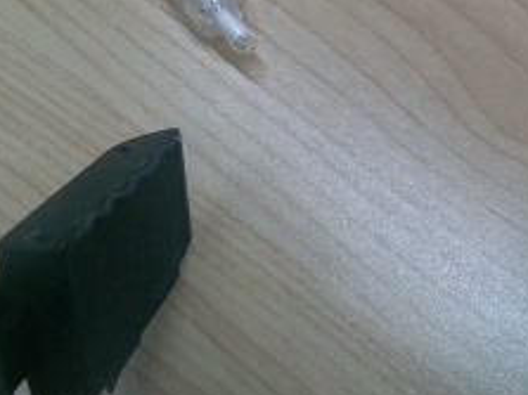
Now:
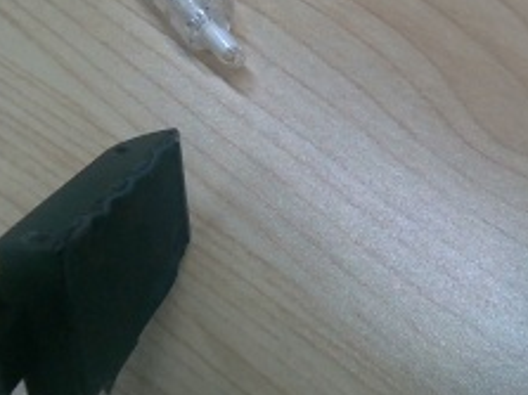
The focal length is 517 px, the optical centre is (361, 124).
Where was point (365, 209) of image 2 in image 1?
[372, 195]
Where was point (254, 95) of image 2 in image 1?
[264, 82]
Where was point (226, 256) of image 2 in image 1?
[234, 238]
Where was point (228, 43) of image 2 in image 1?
[240, 31]
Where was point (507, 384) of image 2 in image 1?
[509, 369]
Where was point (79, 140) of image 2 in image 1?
[92, 123]
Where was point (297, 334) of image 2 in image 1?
[302, 315]
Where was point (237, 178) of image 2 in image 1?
[247, 162]
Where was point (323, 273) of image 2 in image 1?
[329, 256]
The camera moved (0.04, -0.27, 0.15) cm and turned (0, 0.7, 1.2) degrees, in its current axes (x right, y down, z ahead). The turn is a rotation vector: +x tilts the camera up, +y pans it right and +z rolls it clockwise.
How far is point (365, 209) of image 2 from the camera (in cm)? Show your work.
Same point in image 1: (372, 195)
Lens distortion: small
Corrected for the turn = (372, 195) rotated by (0, -0.7, -1.2) degrees = (367, 195)
Parallax in y = 195 - 209 = -14 px
Pixels from centre = 195 - 124 = 71 px
Depth = (focal length * move down - pixels from centre * move ahead) / parallax = (517 * (-0.27) - 71 * 0.15) / (-14) = (-139.59 - 10.65) / (-14) = -150.24 / (-14) = 10.7 cm
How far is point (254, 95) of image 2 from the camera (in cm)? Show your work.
Same point in image 1: (264, 82)
Lens distortion: small
Corrected for the turn = (264, 82) rotated by (0, -0.7, -1.2) degrees = (257, 84)
Parallax in y = 84 - 95 = -11 px
Pixels from centre = 84 - 124 = -40 px
Depth = (focal length * move down - pixels from centre * move ahead) / parallax = (517 * (-0.27) - (-40) * 0.15) / (-11) = (-139.59 - (-6)) / (-11) = -133.59 / (-11) = 12.1 cm
